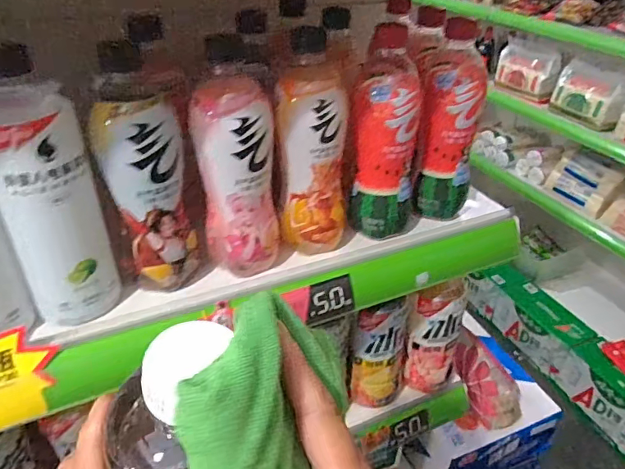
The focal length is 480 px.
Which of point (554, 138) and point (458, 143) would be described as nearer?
point (458, 143)

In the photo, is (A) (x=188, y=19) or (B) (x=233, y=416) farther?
(A) (x=188, y=19)

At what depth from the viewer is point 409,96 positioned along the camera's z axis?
0.423 metres

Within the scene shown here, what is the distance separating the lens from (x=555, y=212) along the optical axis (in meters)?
1.958

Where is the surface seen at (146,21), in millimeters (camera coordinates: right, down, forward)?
(-148, -190, 428)

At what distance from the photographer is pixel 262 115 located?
38.4 cm

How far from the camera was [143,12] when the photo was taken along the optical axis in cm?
42.4

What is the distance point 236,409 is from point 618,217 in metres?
1.870

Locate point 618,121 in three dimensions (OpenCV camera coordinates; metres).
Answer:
(1.044, -0.385, 1.599)

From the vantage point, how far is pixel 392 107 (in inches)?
16.72

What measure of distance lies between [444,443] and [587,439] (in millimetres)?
1202

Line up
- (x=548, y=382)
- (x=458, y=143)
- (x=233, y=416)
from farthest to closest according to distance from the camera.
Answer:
(x=548, y=382) > (x=458, y=143) > (x=233, y=416)

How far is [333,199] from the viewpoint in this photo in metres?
0.465

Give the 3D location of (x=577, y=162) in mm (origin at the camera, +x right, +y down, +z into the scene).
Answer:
(1021, -277, 1819)

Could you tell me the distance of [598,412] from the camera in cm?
163.5

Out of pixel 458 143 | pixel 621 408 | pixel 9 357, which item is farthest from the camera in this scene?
pixel 621 408

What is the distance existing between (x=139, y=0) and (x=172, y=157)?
15.5 cm

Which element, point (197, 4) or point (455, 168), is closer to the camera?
point (197, 4)

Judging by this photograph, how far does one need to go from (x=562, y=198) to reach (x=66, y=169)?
1.952 m

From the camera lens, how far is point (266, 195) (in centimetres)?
43.2

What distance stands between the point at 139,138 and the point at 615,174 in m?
1.775

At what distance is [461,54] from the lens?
18.25 inches

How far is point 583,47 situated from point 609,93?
23.0 cm
